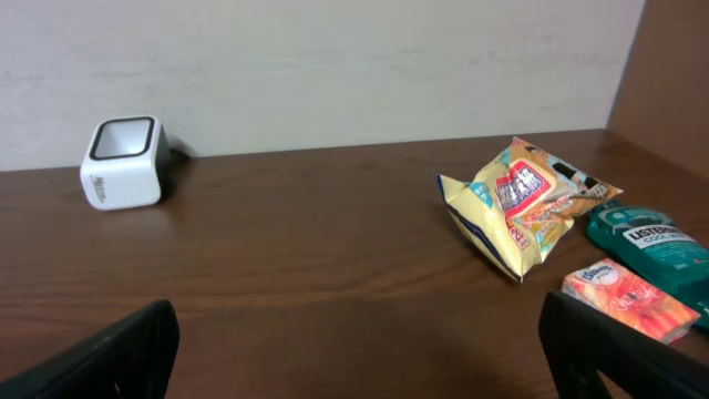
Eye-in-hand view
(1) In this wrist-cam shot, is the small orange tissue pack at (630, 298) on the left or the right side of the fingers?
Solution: right
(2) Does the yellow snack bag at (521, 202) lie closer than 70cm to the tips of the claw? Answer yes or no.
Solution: Yes.
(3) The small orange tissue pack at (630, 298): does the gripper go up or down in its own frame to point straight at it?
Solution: down
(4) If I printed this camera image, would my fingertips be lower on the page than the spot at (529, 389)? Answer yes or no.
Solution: No.
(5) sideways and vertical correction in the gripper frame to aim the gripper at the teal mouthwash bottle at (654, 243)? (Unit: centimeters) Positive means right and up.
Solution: (27.4, -10.0)
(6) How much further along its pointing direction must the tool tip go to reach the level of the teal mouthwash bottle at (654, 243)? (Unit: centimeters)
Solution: 20.7
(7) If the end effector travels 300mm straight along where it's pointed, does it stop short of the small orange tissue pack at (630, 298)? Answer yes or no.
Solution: No.
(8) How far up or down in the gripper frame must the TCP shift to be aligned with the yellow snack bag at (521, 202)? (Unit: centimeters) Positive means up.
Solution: -9.3
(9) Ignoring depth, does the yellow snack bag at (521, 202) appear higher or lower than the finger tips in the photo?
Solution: Higher.
